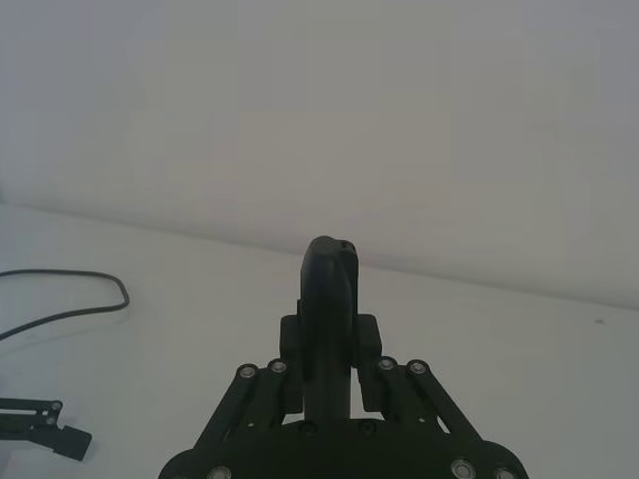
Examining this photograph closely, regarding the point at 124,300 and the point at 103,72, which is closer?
the point at 124,300

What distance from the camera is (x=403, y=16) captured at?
42.3cm

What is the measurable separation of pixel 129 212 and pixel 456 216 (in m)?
0.45

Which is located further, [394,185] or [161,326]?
[394,185]

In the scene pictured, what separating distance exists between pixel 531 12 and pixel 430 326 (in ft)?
0.98

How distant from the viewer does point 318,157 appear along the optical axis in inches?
20.09

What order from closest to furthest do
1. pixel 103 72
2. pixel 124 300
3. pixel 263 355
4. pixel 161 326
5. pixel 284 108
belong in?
pixel 263 355, pixel 161 326, pixel 124 300, pixel 284 108, pixel 103 72

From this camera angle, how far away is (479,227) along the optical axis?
1.610ft

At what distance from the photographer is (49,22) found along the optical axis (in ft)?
1.76

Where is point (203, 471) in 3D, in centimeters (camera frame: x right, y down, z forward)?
(-2.7, 5.3, 10.0)

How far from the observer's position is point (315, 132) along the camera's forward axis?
19.63 inches

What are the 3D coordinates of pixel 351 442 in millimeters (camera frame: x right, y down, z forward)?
(8, 50, 109)

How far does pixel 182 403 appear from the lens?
1.037 ft

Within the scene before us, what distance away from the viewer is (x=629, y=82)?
1.297ft

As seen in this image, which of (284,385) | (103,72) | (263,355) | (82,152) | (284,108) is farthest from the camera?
(82,152)

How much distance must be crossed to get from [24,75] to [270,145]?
1.199 ft

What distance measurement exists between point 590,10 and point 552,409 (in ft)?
1.10

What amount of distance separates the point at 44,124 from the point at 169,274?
1.045 feet

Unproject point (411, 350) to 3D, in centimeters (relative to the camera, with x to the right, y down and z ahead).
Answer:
(7.9, 9.5, 37.8)

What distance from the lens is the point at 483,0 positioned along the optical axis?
15.74 inches

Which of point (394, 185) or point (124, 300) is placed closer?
point (124, 300)

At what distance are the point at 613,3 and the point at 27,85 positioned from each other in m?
0.68

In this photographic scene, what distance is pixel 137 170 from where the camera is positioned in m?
0.59
